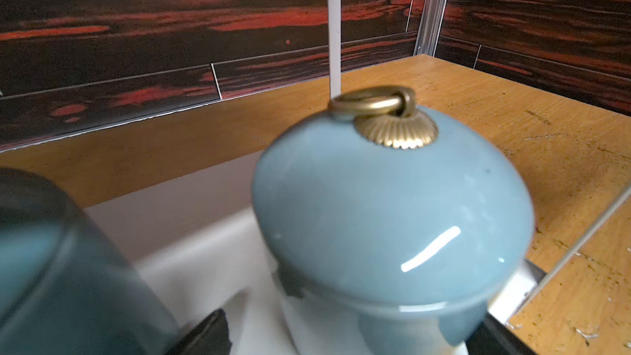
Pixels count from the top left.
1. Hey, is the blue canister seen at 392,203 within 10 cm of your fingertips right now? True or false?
true
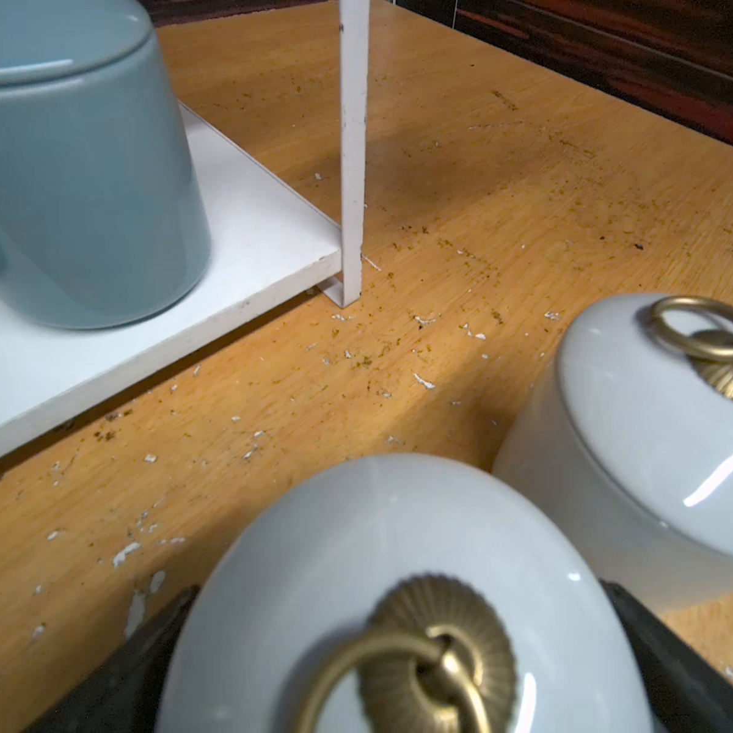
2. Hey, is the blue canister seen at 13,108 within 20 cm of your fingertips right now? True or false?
true
